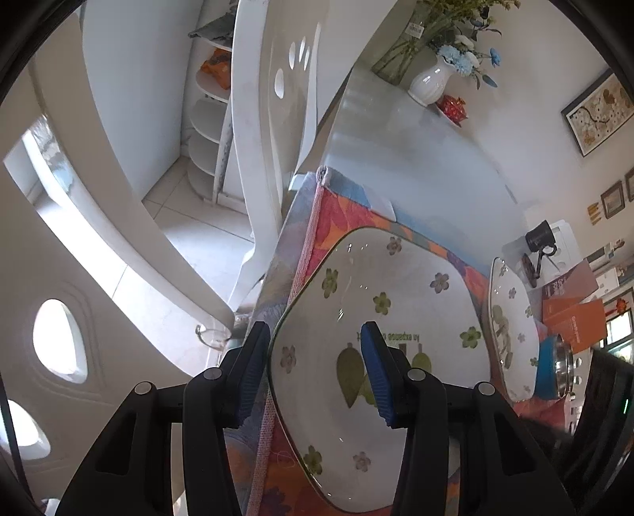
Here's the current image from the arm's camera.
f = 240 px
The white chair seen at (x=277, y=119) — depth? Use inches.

9.8 inches

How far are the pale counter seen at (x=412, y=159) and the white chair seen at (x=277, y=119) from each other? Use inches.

7.5 inches

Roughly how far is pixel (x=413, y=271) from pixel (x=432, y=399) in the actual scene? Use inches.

5.3 inches

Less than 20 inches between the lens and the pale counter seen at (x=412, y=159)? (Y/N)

Y

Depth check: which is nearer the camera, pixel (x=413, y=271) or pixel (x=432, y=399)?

Pixel (x=432, y=399)

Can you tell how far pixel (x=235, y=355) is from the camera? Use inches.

3.4 inches

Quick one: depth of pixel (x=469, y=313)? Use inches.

7.3 inches

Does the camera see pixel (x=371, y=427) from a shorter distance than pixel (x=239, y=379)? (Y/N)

N

